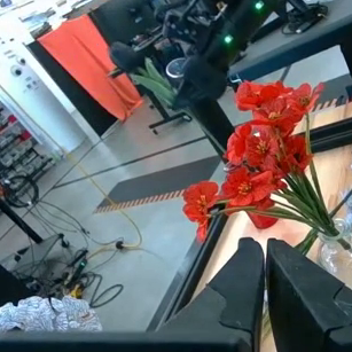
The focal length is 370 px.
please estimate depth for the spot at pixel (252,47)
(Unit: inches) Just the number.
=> 45.4
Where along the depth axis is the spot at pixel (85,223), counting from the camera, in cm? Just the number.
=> 376.7
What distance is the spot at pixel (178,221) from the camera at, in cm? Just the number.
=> 274.4
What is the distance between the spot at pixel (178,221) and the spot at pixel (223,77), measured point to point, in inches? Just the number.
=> 90.8
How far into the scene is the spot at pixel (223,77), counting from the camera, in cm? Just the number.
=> 48.6
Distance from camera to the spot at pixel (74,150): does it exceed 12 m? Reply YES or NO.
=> NO
